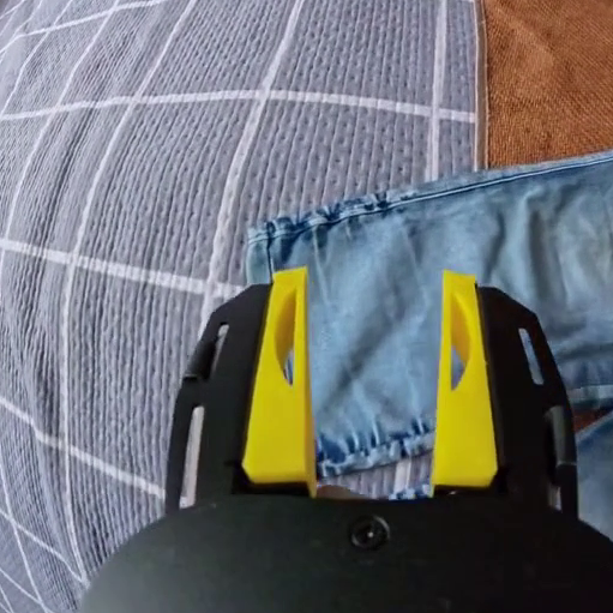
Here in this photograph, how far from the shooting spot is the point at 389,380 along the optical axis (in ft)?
0.936

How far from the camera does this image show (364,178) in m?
0.304

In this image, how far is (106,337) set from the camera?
1.147 feet

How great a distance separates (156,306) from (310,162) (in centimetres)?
21.3

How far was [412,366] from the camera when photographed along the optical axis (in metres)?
0.282

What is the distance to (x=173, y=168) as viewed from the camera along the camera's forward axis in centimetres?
34.7

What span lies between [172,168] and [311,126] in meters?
0.161

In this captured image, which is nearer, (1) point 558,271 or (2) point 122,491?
(1) point 558,271

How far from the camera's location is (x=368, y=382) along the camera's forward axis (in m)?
0.289

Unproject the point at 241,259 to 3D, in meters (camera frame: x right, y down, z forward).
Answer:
(-0.063, -0.044, 0.324)

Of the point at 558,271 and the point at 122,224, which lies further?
the point at 122,224

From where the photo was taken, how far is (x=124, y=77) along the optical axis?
0.393 meters

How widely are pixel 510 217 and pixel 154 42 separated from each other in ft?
1.790

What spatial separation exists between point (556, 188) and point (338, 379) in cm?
28.2

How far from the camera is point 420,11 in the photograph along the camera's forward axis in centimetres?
31.5

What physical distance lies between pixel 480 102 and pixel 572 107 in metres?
0.128

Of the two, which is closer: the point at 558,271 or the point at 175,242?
the point at 558,271

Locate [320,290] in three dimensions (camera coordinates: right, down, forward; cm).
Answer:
(1.3, -1.4, 30.4)

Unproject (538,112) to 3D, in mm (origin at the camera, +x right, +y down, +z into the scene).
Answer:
(256, -220, 280)

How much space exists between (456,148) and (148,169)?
0.343 metres

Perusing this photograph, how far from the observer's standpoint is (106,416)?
0.348 metres
